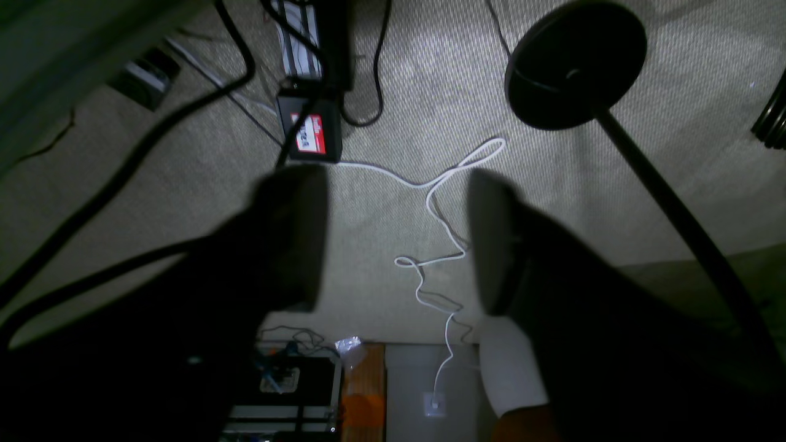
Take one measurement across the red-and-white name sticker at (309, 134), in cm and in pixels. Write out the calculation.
Physical span ≈ 5.9 cm
Opposite edges: (307, 118), (312, 152)
Span in the image = √((312 - 307)² + (152 - 118)²) = 34 px
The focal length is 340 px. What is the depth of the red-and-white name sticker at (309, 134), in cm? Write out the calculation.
Depth = focal length × physical span / span in the image = 340 × 5.9 / 34 = 59.0 cm
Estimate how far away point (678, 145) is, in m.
0.658
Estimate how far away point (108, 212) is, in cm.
82.6
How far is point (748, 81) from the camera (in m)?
0.562
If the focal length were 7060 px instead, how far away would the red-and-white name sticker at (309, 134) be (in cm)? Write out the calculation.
Depth = focal length × physical span / span in the image = 7060 × 5.9 / 34 = 1225.1 cm
